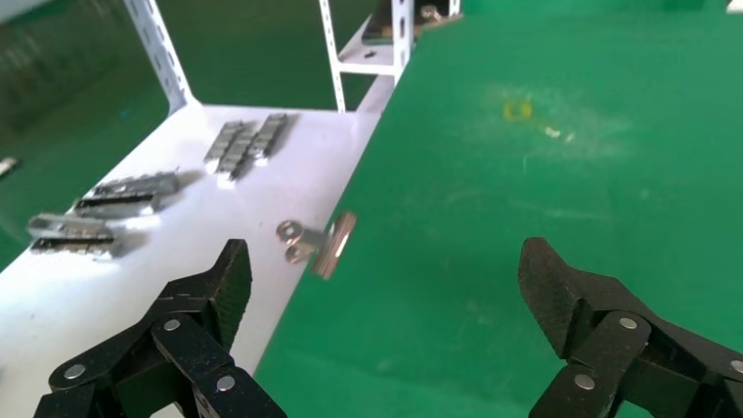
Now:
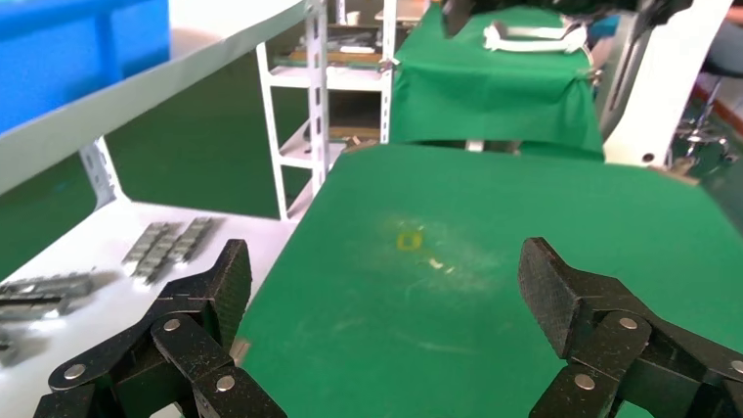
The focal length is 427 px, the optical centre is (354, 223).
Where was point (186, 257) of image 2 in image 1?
[266, 153]
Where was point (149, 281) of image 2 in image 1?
[232, 177]
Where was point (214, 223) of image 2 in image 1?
[289, 119]
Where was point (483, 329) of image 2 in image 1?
[620, 195]
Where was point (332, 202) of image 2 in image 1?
[421, 81]
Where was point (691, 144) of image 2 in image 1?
out of view
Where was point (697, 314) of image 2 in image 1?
out of view
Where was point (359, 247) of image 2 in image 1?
[460, 120]
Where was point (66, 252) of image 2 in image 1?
[149, 155]
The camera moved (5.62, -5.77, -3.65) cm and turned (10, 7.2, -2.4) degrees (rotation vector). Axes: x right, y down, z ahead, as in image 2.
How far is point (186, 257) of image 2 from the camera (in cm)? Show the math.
Same point in image 1: (266, 153)
Lens distortion: small
Corrected for the turn = (266, 153) rotated by (-10, -7.2, 2.4) degrees = (211, 222)
Parallax in y = 222 - 257 = -35 px
Pixels from centre = 222 - 223 = -1 px
Depth = (focal length * move down - pixels from centre * move ahead) / parallax = (427 * (-5.77) - (-1) * (-3.65)) / (-35) = (-2463.79 - 3.65) / (-35) = -2467.44 / (-35) = 70.5 cm
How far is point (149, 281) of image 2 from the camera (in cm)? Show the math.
Same point in image 1: (232, 177)
Lens distortion: small
Corrected for the turn = (232, 177) rotated by (-10, -7.2, 2.4) degrees = (173, 245)
Parallax in y = 245 - 281 = -36 px
Pixels from centre = 245 - 223 = 22 px
Depth = (focal length * move down - pixels from centre * move ahead) / parallax = (427 * (-5.77) - 22 * (-3.65)) / (-36) = (-2463.79 - (-80.3)) / (-36) = -2383.49 / (-36) = 66.2 cm
